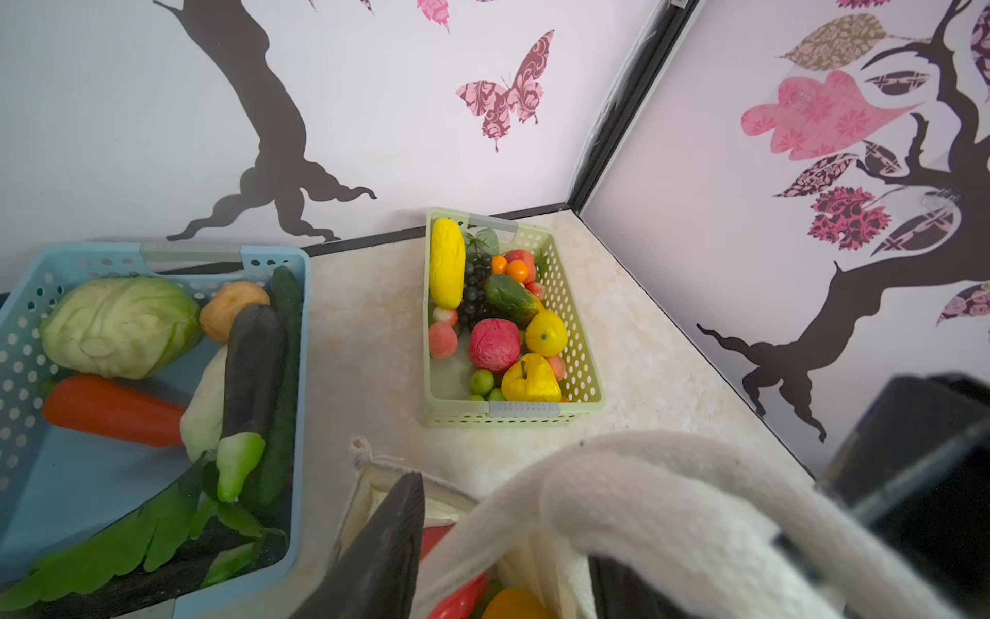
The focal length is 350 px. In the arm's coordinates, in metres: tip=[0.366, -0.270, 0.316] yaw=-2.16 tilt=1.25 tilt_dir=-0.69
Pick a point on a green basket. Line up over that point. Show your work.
Green basket: at (578, 334)
Where the gripper would land: (398, 602)
Offset right in the picture ~ 0.180 m
Offset up in the picture ~ 0.254 m
Picture right, in the arm's axes = (cos(yaw), sin(yaw)) = (cos(-2.16), sin(-2.16)) = (-0.556, -0.831)
Picture up, in the arm's axes = (-sin(yaw), cos(yaw)) = (0.831, -0.556)
Move = offset right * picture right + offset up * picture up = 0.180 * (-0.556, -0.831) + 0.254 * (0.831, -0.556) = (0.111, -0.291) m
New position = tip + move = (0.366, -0.270) + (0.111, -0.291) = (0.477, -0.561) m
Distance to move = sqrt(0.111**2 + (-0.291)**2) = 0.311 m
Lined up before moving (within 0.02 m)? 0.311 >= 0.02, so no
